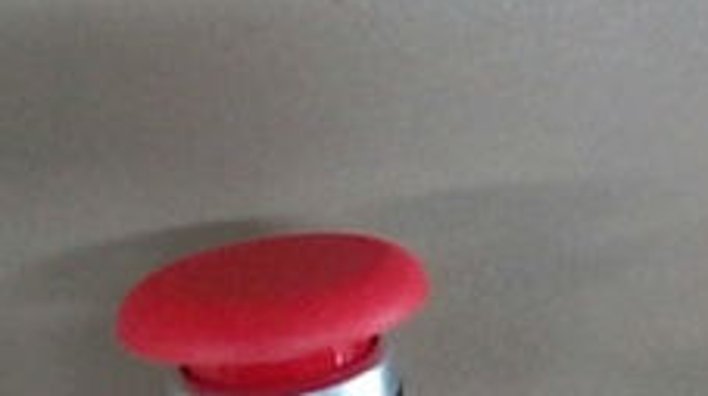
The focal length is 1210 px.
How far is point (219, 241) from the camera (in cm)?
18.9
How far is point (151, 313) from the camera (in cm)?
15.3
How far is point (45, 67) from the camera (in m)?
0.181
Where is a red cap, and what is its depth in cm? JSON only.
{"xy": [279, 316], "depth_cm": 14.9}
